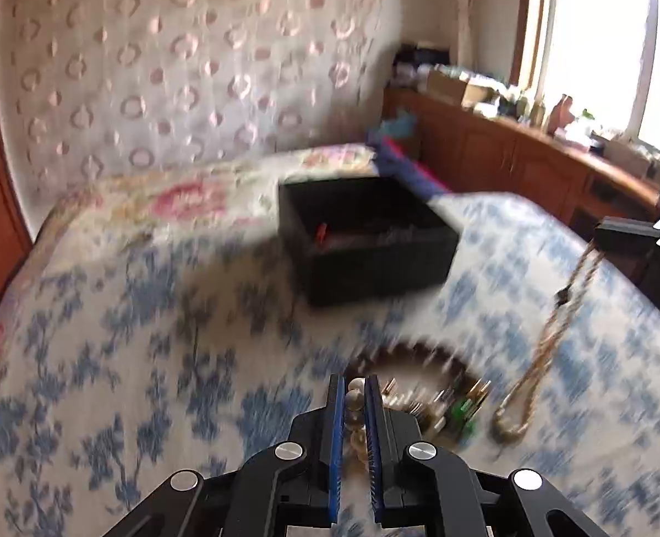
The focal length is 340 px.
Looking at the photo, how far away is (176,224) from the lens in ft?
3.10

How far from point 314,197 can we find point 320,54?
6.302 feet

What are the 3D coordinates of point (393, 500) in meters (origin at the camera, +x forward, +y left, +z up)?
(0.062, -0.014, -0.052)

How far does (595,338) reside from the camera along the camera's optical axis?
0.782ft

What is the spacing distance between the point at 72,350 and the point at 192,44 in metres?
1.93

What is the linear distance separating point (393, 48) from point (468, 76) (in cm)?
69.5

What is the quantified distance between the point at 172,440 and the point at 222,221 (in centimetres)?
84.2

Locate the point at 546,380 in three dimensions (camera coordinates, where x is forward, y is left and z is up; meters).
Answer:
(0.207, -0.162, -0.081)

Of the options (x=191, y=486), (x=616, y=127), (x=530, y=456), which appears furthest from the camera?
(x=616, y=127)

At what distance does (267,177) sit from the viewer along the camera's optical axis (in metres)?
1.22

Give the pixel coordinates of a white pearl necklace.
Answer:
(355, 406)

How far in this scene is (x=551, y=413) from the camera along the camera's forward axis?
184 millimetres

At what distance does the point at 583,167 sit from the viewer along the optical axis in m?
1.01

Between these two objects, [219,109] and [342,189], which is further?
[219,109]

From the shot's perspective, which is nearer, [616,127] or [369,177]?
[369,177]

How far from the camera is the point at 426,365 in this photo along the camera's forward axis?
22.0cm

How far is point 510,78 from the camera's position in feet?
5.20

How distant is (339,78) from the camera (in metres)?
1.92
